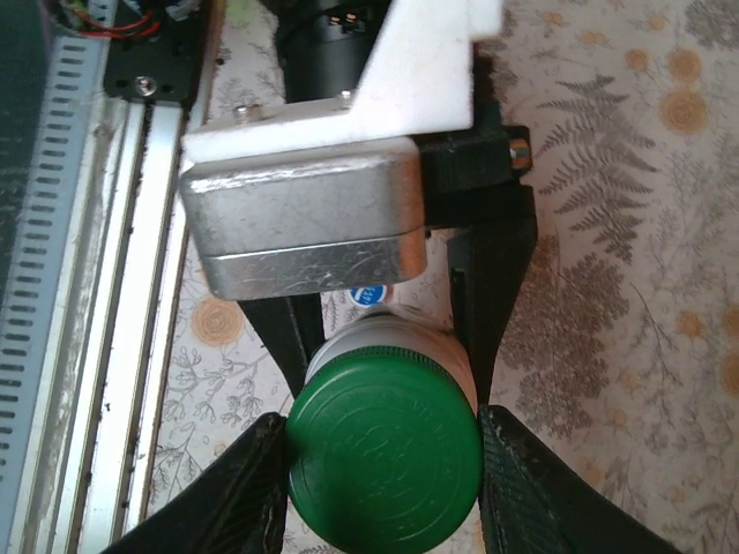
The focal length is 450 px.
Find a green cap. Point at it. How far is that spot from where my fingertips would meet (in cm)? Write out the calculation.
Where the fingertips would meet: pixel (380, 431), depth ≈ 9.6 cm
Green cap: pixel (386, 449), depth ≈ 8.6 cm
Ahead = object depth - fingertip depth = 8.6 - 9.6 = -1.0 cm
Right of the fingertips ≈ 0.1 cm
Down from the fingertips ≈ 0.0 cm
Straight-line distance = sqrt(ahead^2 + right^2 + down^2) = sqrt((-1.0)^2 + 0.1^2 + 0.0^2) = 1.0 cm
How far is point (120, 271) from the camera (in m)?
0.341
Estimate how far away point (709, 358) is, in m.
0.342
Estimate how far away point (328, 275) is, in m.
0.078
